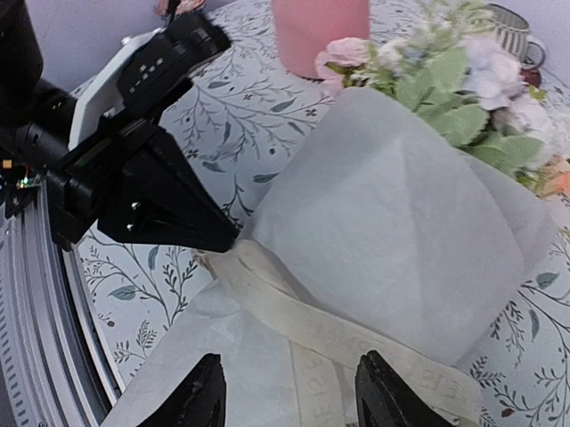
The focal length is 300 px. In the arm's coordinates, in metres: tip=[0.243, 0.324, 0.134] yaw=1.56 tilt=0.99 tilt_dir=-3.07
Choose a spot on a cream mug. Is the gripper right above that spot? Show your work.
Cream mug: at (511, 30)
Going straight down, the gripper lands at: (306, 369)
Offset right in the image ≈ 0.289 m
Offset up in the image ≈ 0.327 m
Image right, in the arm's axes = (cos(yaw), sin(yaw)) = (cos(1.56), sin(1.56)) = (0.011, 1.000)
Image up, in the arm's axes = (-sin(yaw), cos(yaw)) = (-1.000, 0.011)
Move = offset right · image right + offset up · image up = 0.289 · (0.011, 1.000) + 0.327 · (-1.000, 0.011) = (-0.324, 0.293) m
New position = tip + move = (0.243, 0.324) + (-0.324, 0.293) = (-0.081, 0.617) m
Distance to move = √((-0.324)² + 0.293²) = 0.437 m
Lined up (within 0.02 m)? 0.437 ≥ 0.02, so no
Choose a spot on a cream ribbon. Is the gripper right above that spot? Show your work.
Cream ribbon: at (323, 338)
Going straight down, the gripper lands at: (306, 369)
Offset right in the image ≈ 0.011 m
Offset up in the image ≈ 0.018 m
Image right, in the arm's axes = (cos(yaw), sin(yaw)) = (cos(1.56), sin(1.56)) = (0.011, 1.000)
Image up, in the arm's axes = (-sin(yaw), cos(yaw)) = (-1.000, 0.011)
Move = offset right · image right + offset up · image up = 0.011 · (0.011, 1.000) + 0.018 · (-1.000, 0.011) = (-0.018, 0.011) m
New position = tip + move = (0.243, 0.324) + (-0.018, 0.011) = (0.225, 0.335) m
Distance to move = √((-0.018)² + 0.011²) = 0.021 m
Lined up (within 0.02 m)? 0.021 ≥ 0.02, so no
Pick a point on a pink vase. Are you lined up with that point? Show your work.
Pink vase: at (307, 24)
Going straight down, the gripper lands at: (306, 369)
Offset right in the image ≈ 0.022 m
Offset up in the image ≈ 0.316 m
Image right, in the arm's axes = (cos(yaw), sin(yaw)) = (cos(1.56), sin(1.56)) = (0.011, 1.000)
Image up, in the arm's axes = (-sin(yaw), cos(yaw)) = (-1.000, 0.011)
Move = offset right · image right + offset up · image up = 0.022 · (0.011, 1.000) + 0.316 · (-1.000, 0.011) = (-0.316, 0.025) m
New position = tip + move = (0.243, 0.324) + (-0.316, 0.025) = (-0.073, 0.349) m
Distance to move = √((-0.316)² + 0.025²) = 0.317 m
Lined up (within 0.02 m)? 0.317 ≥ 0.02, so no
